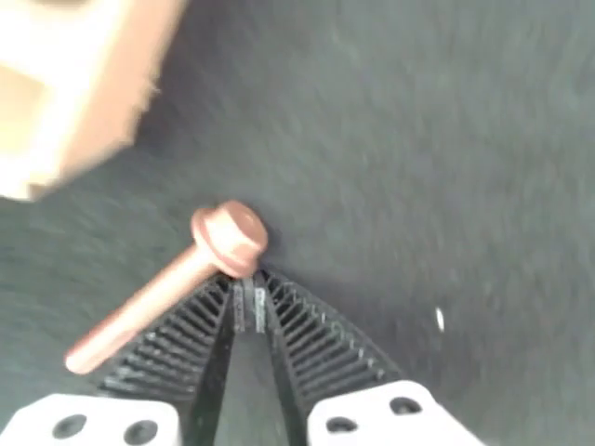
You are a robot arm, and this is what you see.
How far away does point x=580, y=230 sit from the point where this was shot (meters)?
Around 0.115 m
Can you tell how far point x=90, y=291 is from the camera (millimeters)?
Around 128 mm
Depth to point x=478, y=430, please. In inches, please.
Around 5.7 in
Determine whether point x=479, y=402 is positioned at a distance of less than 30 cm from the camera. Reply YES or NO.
YES
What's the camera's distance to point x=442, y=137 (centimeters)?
Around 10.7 cm
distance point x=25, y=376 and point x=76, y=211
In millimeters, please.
Around 68 mm
